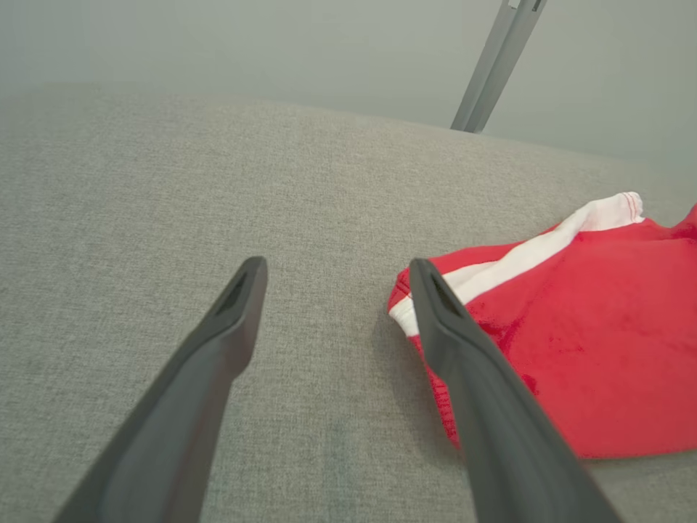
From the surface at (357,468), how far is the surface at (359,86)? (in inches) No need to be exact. 26 in.
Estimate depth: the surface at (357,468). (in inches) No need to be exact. 6 in.
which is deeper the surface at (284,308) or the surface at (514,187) The surface at (514,187).
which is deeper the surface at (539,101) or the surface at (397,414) The surface at (539,101).
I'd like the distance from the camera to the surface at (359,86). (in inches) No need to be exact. 26 in.
